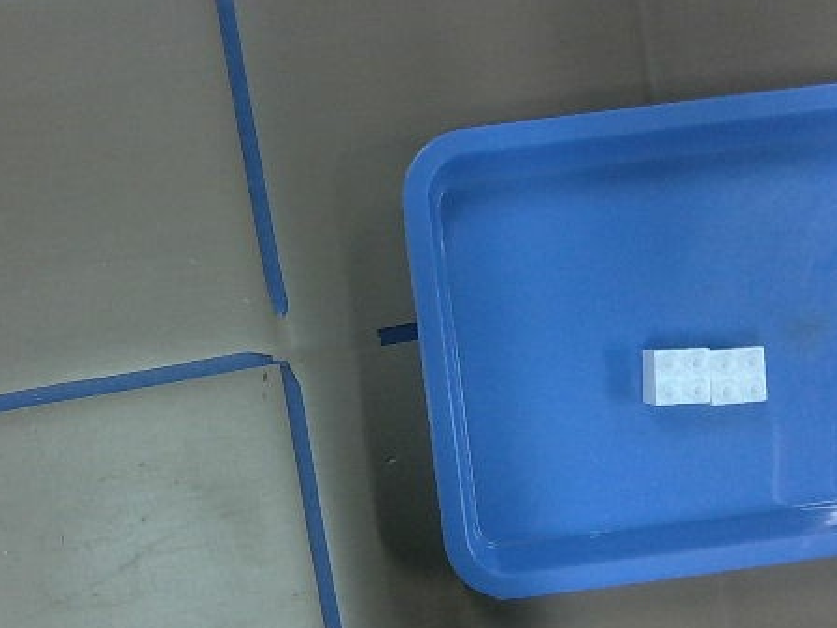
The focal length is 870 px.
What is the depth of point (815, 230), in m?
0.51
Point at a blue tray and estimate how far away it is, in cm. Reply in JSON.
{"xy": [576, 242], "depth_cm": 51.1}
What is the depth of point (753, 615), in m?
0.53
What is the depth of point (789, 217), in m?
0.51
